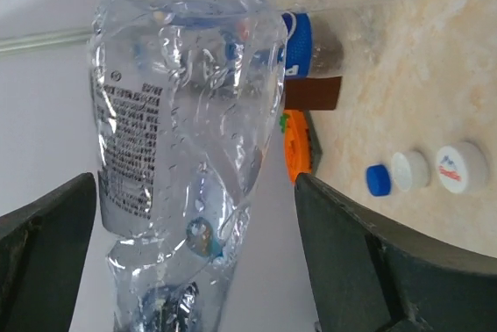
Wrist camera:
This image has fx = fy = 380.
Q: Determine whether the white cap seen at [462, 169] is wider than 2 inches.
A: nope
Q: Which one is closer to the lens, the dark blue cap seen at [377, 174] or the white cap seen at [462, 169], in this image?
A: the white cap
